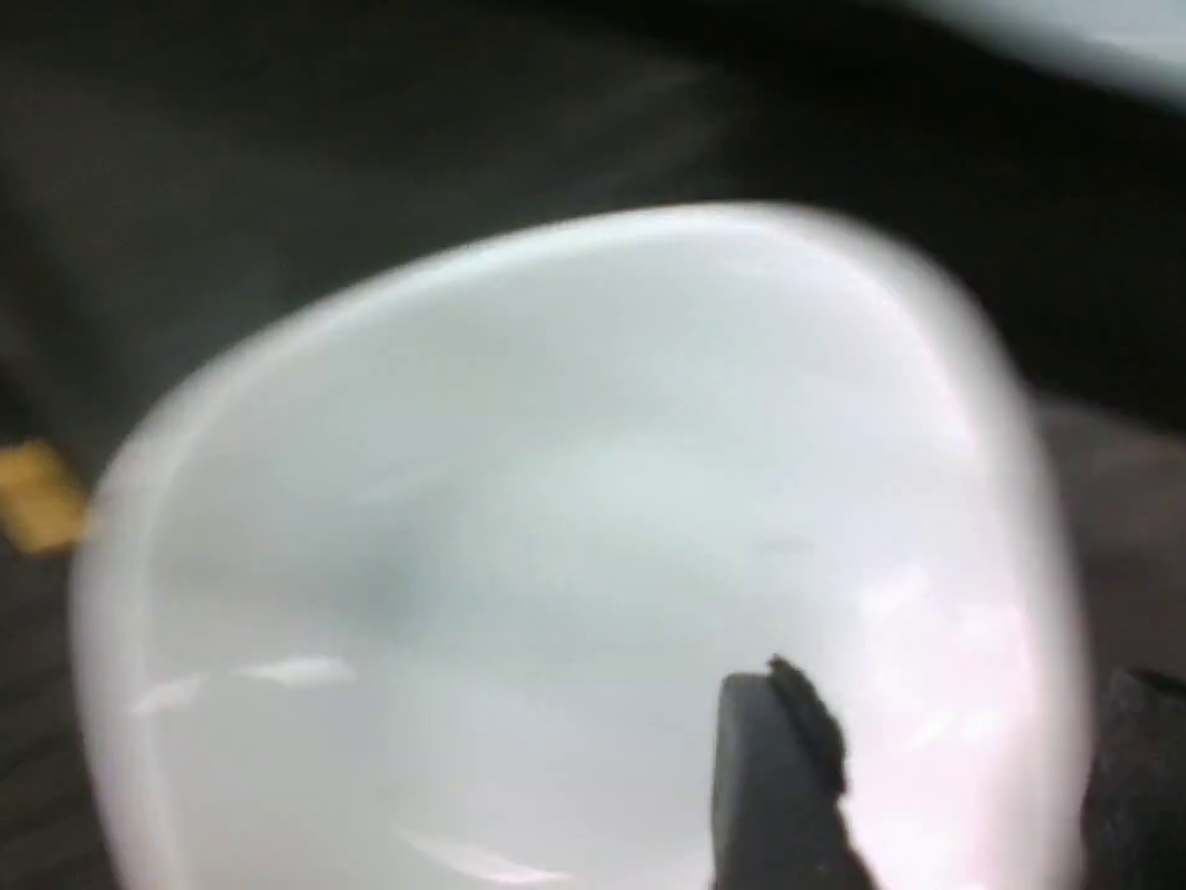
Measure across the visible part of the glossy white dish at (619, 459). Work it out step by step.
Actual size: about 15.9 cm
Opposite edges: (87, 547), (1060, 547)
Size in pixels = 1060 - 87 = 973 px
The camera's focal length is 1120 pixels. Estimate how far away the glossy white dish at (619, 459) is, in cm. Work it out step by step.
Depth = focal length * actual size / size in pixels = 1120 * 15.9 / 973 = 18.3 cm
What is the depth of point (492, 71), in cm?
18.0
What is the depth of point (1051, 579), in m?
0.172
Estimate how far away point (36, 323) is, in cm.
19.4
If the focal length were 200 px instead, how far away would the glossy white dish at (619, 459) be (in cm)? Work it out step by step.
Depth = focal length * actual size / size in pixels = 200 * 15.9 / 973 = 3.3 cm
